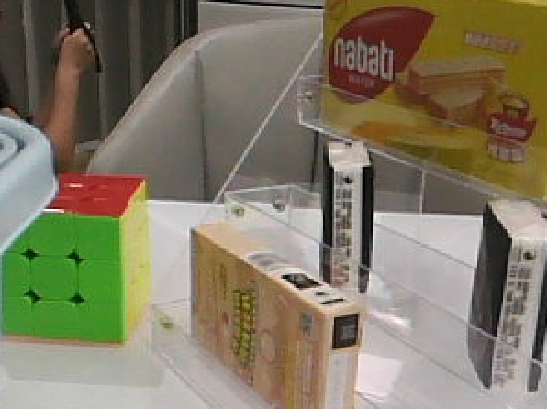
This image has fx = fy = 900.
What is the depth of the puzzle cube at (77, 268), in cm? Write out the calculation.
True size ~ 11.6 cm
Endpoints: (75, 342), (81, 175)
Size in pixels = sqrt((81 - 75)**2 + (342 - 175)**2) = 167 px
Depth = focal length * true size / size in pixels = 900 * 11.6 / 167 = 62.5 cm
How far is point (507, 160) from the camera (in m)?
0.453
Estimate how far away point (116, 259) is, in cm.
57.5
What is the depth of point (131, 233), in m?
0.597
